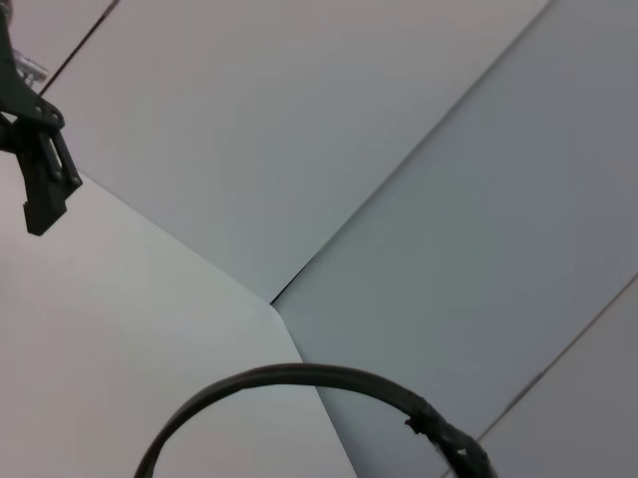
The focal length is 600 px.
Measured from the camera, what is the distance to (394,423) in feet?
2.08

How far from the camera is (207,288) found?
2.390 ft

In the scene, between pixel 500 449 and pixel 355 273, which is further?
pixel 355 273

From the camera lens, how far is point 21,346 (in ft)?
1.21

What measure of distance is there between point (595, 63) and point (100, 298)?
588 millimetres

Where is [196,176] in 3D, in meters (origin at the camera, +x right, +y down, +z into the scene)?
(-0.162, -0.080, 0.760)

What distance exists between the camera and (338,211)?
0.85 metres

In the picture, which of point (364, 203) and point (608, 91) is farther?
point (364, 203)

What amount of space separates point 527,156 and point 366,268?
0.24 m

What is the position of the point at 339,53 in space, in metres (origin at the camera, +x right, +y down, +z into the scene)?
(0.017, -0.231, 0.746)

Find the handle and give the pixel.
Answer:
(300,376)

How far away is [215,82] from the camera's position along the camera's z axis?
714mm

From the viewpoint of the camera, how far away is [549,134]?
69.0cm

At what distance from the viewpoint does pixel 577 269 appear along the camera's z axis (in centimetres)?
57.6

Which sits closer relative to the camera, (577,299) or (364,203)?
(577,299)

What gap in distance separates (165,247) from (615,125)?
51.9 centimetres

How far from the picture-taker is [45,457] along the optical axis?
12.24 inches

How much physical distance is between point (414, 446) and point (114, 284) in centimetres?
32.7
